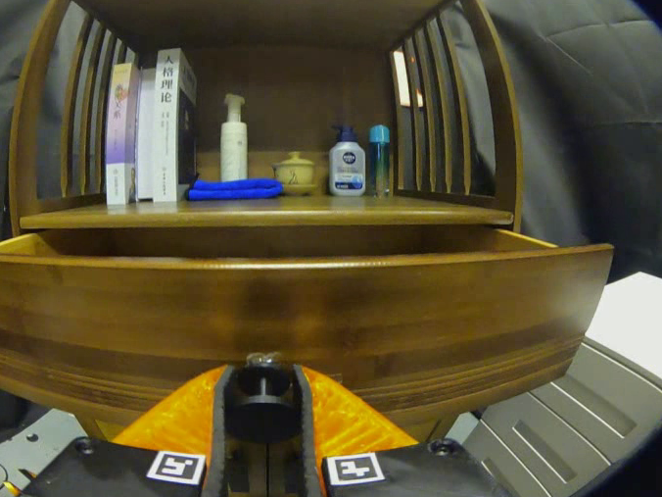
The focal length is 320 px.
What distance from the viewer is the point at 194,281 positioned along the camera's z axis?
13.5cm

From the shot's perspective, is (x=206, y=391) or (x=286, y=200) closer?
(x=206, y=391)

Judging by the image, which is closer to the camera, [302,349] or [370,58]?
[302,349]

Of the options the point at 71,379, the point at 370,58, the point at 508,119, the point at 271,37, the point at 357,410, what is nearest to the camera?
the point at 357,410

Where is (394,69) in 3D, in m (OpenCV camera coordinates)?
(0.150, -0.418, 0.559)

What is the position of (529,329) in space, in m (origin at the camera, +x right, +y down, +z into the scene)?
(0.137, 0.061, 0.181)

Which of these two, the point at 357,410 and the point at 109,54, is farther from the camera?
the point at 109,54

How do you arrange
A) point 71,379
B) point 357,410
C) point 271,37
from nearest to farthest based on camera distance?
point 357,410 → point 71,379 → point 271,37

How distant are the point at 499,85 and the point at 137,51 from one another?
25.61 inches

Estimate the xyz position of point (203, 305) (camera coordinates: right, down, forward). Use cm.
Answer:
(-5.8, 3.1, 13.8)

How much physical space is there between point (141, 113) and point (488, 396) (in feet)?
1.82

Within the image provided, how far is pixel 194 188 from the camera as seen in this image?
16.40 inches

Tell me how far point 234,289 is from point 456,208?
0.30 metres

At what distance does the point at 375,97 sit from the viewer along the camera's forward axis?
23.41 inches

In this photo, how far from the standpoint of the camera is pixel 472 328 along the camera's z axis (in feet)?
0.55

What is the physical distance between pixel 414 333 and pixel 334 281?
0.06m

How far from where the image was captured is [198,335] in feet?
0.46

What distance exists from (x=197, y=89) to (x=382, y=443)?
2.196 ft

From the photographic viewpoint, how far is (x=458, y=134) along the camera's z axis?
39.6cm

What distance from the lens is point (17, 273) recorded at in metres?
0.11

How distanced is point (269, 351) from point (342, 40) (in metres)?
0.65

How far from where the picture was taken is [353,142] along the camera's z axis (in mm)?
521

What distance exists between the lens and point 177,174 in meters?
0.40
